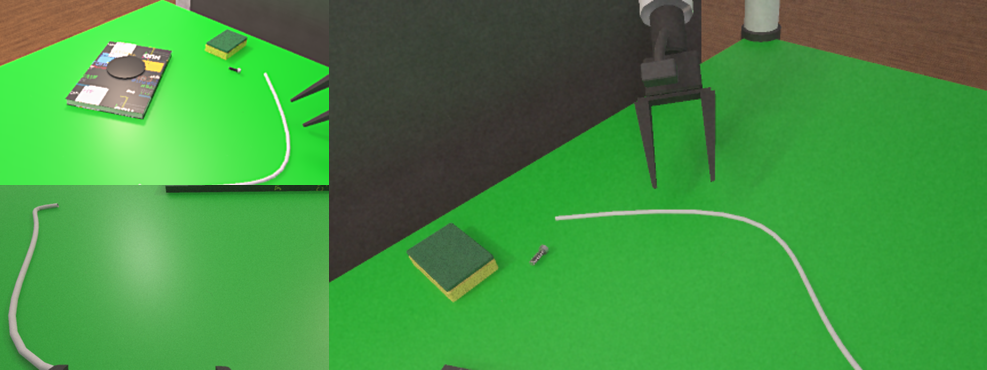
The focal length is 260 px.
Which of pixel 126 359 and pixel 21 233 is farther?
pixel 21 233

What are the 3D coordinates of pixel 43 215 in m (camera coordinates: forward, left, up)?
(0.341, 0.162, 0.082)

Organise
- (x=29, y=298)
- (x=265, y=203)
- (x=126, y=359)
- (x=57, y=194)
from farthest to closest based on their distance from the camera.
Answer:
1. (x=57, y=194)
2. (x=265, y=203)
3. (x=29, y=298)
4. (x=126, y=359)

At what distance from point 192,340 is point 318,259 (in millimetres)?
138

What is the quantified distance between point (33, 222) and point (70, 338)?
0.207m

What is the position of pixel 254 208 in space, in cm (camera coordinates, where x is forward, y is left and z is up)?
(29.8, -10.5, 8.1)

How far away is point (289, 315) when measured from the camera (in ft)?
0.609

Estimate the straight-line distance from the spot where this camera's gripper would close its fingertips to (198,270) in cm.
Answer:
12.6

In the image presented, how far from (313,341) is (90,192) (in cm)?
34.1

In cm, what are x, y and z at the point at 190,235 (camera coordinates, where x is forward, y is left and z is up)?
(27.2, -2.7, 4.5)

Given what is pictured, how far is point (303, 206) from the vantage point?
289 millimetres

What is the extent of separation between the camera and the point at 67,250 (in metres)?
0.277

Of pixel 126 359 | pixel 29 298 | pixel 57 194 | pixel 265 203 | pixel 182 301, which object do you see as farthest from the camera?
pixel 57 194

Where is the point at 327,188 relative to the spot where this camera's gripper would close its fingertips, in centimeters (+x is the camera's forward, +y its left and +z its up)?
(18.3, -20.5, 15.1)

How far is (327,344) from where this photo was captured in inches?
6.55

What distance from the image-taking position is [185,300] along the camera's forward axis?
0.677ft

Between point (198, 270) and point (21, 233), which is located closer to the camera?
point (198, 270)

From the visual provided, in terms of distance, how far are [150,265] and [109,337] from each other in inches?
3.25

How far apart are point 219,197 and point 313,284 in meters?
0.169

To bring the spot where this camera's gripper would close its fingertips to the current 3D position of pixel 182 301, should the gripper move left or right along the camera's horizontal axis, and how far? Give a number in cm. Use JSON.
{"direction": "right", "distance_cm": 2.5}

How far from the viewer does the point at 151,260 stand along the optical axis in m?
0.249

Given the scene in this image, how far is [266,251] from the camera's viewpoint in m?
0.239

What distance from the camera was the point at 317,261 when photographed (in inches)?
8.75

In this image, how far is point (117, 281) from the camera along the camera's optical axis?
232 mm

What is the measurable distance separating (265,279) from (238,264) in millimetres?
27

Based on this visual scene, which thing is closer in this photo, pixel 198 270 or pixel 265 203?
pixel 198 270
